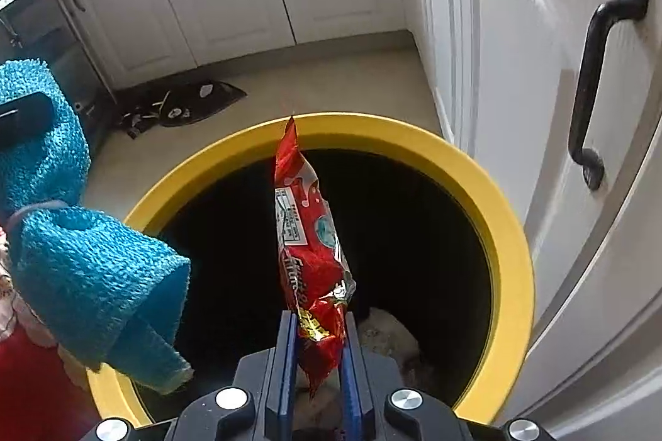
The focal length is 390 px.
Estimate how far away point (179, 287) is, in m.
0.136
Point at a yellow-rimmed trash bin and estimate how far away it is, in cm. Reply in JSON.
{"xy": [435, 245], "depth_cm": 27.7}
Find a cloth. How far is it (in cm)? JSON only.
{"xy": [109, 288], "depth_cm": 10.7}
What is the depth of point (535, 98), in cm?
25.8
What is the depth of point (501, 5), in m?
0.283
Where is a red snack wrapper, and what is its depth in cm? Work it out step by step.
Pixel: (319, 285)
Opposite edges: (279, 261), (341, 248)
Size in pixels = √((341 - 279)² + (261 - 248)²) = 63 px
Physical size ≈ 2.3 cm
Depth = focal length · physical size / size in pixels = 390 · 2.3 / 63 = 14.2 cm
